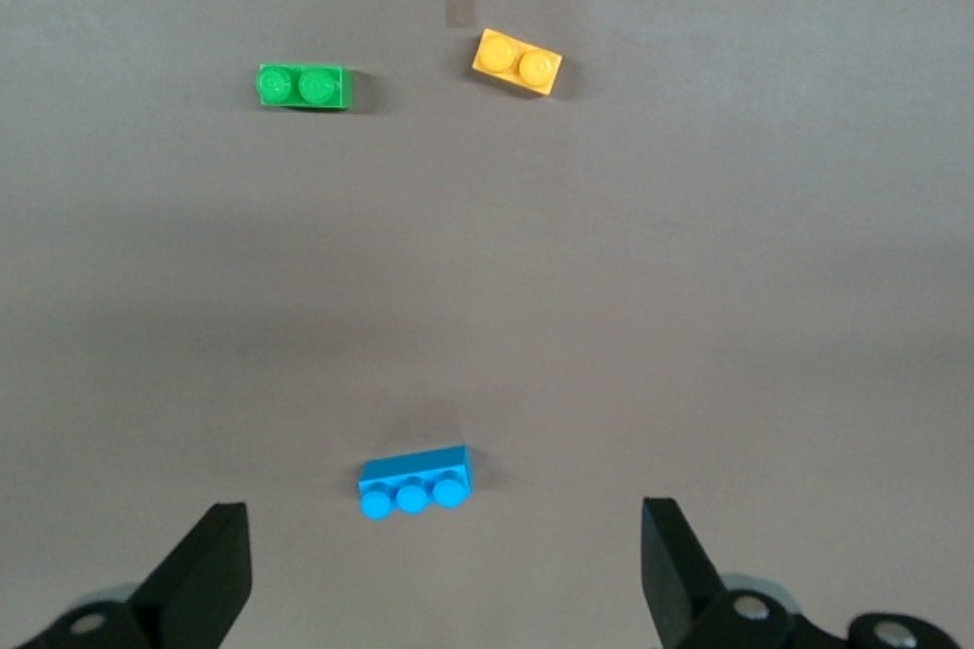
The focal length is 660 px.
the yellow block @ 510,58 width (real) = 3 centimeters.
